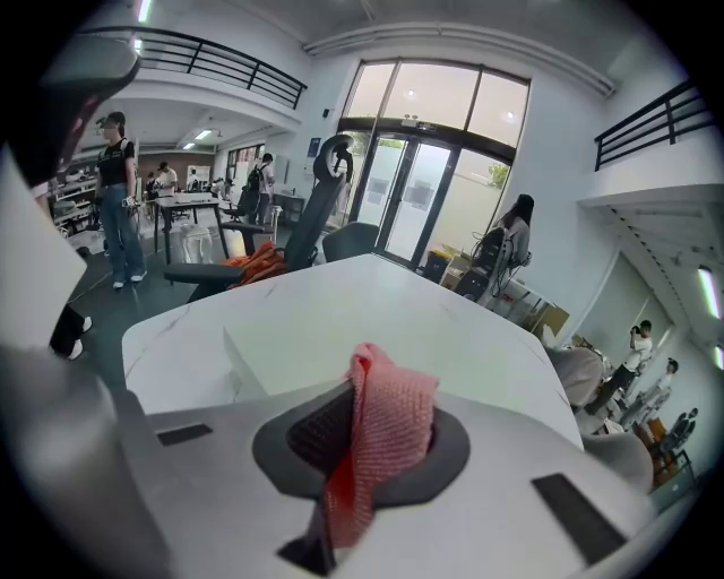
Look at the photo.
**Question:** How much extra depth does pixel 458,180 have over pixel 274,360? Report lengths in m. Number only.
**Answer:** 2.26

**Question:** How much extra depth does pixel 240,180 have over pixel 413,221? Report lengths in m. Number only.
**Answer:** 1.27

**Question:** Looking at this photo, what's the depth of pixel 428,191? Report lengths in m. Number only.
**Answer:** 2.75

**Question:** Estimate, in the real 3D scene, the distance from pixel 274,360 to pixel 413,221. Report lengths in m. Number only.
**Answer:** 3.41

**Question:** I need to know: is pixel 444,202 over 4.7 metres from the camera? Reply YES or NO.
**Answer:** NO

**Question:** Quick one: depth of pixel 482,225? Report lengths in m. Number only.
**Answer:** 2.52

